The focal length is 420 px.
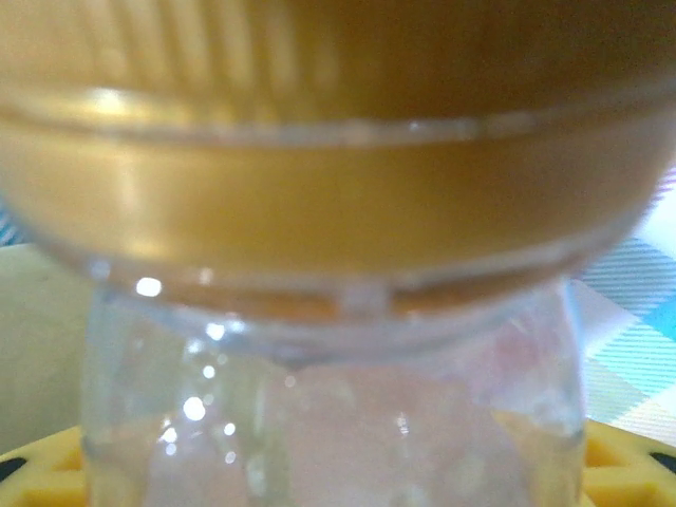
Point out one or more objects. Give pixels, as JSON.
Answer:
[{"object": "clear bottle", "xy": [338, 421]}]

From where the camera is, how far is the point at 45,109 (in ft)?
0.48

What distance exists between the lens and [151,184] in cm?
14.8

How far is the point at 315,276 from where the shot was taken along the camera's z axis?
0.493 feet

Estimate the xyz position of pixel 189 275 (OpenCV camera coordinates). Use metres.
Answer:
(-0.054, 0.008, 0.157)

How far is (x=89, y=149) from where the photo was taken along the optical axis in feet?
0.48

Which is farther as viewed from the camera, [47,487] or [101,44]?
[101,44]

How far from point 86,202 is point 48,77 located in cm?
4.4

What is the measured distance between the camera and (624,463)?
0.199 feet

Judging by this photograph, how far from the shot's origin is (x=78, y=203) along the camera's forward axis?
15.3 centimetres

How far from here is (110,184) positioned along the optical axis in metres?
0.15

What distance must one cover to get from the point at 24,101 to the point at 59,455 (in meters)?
0.14

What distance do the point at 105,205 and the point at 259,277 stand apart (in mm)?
63

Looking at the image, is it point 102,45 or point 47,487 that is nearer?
point 47,487

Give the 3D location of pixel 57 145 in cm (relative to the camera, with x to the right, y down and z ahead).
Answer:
(-9.8, -3.9, 14.7)

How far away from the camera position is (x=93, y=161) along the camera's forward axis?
0.15 meters

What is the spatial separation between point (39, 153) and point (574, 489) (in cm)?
18.0

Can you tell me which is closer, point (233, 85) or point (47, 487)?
point (47, 487)
